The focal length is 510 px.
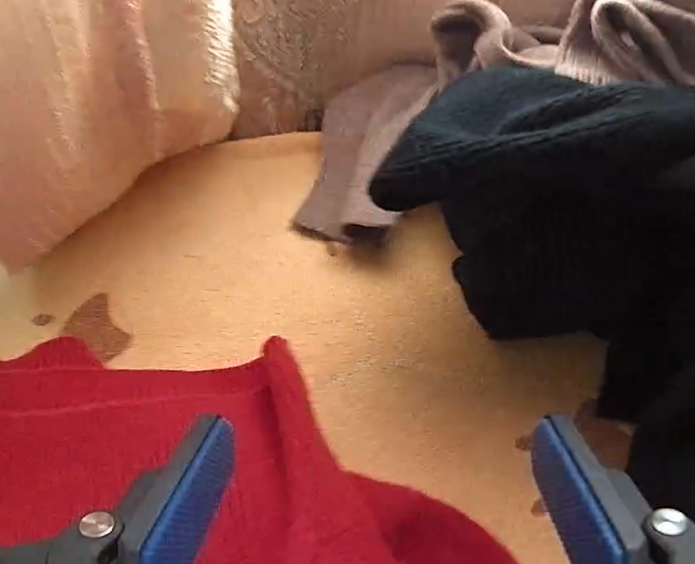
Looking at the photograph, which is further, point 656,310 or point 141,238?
point 141,238

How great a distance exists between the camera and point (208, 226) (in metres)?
0.271

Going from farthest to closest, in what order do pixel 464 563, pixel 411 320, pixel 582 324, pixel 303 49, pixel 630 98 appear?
pixel 303 49 > pixel 411 320 > pixel 582 324 > pixel 464 563 > pixel 630 98

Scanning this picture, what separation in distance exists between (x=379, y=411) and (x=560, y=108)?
13.5cm

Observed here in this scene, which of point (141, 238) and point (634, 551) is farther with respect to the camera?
point (141, 238)

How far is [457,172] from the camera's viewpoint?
0.471 ft

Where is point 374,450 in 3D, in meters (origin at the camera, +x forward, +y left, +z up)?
(0.193, -0.010, -0.067)

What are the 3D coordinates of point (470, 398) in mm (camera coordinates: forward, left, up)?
(206, -51, -49)

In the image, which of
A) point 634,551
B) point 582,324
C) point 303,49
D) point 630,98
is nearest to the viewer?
point 634,551

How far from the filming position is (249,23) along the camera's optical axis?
25.8cm

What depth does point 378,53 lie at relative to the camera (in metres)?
0.292

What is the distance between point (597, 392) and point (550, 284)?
6.9 cm

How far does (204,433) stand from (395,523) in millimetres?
88

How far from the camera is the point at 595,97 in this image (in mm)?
128

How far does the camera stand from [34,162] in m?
0.175

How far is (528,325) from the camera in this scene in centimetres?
20.9

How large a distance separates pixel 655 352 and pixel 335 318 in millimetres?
138

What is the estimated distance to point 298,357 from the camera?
0.724ft

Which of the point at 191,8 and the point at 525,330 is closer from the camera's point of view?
the point at 191,8

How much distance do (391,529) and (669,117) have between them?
159 millimetres

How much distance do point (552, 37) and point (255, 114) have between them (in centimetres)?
18.6

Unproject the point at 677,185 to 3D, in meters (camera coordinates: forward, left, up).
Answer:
(0.122, -0.094, 0.028)

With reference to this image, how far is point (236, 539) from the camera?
6.18 inches
